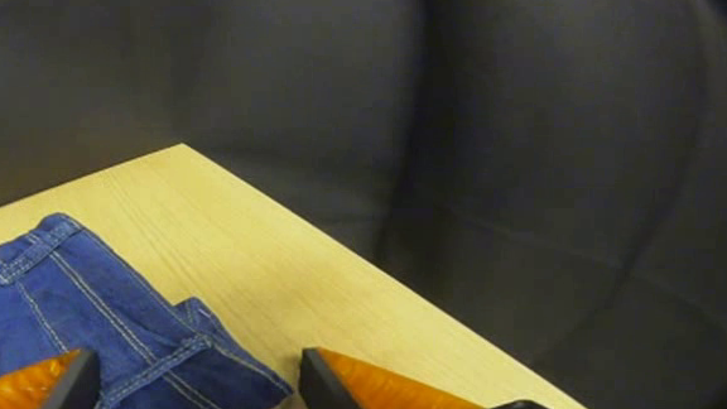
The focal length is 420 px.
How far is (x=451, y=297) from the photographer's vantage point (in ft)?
1.572

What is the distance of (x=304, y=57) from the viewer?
0.361 m

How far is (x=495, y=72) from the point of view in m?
0.379

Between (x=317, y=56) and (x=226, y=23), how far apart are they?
0.333 ft

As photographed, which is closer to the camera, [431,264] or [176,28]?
[176,28]

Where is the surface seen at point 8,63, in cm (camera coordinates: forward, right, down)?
(17.3, -22.2, -11.4)

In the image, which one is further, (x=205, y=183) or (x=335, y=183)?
(x=335, y=183)

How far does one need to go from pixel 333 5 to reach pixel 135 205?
272 mm

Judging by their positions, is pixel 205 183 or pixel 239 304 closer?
pixel 239 304

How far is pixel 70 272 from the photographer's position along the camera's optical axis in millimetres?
149

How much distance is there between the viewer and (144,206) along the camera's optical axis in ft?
0.814

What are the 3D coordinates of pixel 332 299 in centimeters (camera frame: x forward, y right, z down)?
(20.1, -1.4, 5.5)

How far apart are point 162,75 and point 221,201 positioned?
0.436 ft

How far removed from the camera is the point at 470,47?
14.93 inches

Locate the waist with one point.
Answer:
(140, 349)

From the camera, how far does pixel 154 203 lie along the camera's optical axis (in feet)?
0.823

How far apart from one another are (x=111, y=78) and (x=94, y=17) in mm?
60

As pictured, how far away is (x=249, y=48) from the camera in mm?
320
